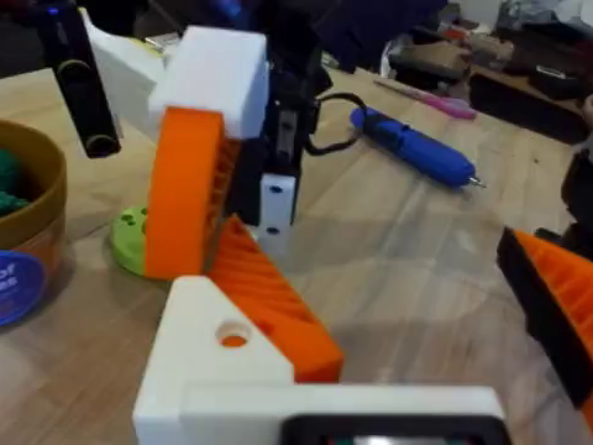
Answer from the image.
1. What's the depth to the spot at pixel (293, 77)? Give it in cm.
22.5
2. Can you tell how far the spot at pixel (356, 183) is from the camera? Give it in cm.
57.4
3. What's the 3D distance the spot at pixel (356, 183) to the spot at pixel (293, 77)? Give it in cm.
35.8
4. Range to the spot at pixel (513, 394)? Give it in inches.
14.1
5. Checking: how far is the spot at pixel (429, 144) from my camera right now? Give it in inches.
24.5
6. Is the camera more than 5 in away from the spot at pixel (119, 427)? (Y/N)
Y.
